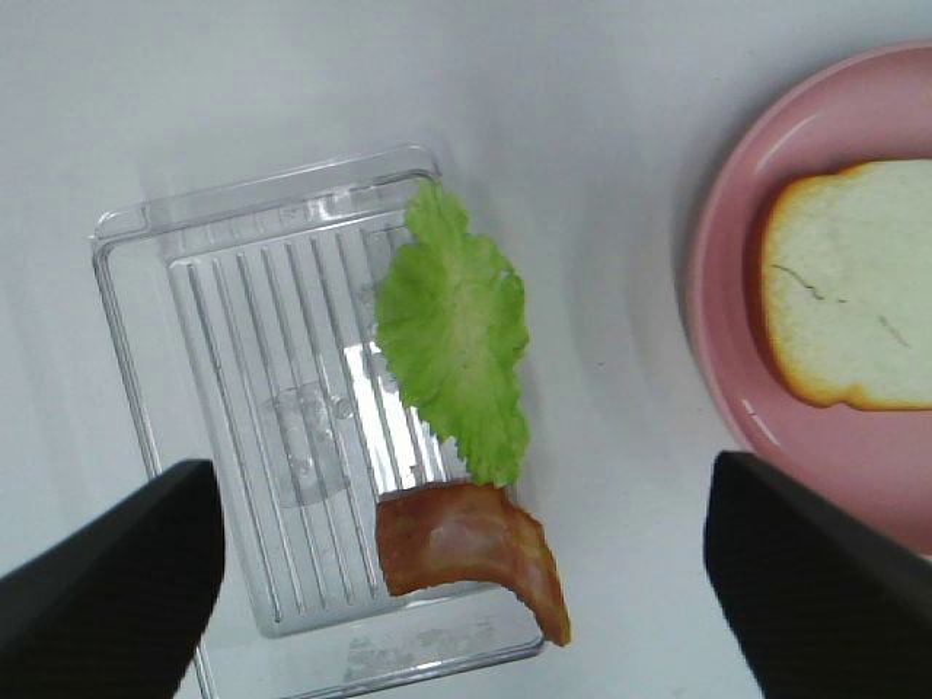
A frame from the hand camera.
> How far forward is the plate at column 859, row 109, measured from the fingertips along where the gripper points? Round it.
Approx. 21 centimetres.
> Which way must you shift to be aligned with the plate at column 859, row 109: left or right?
Right.
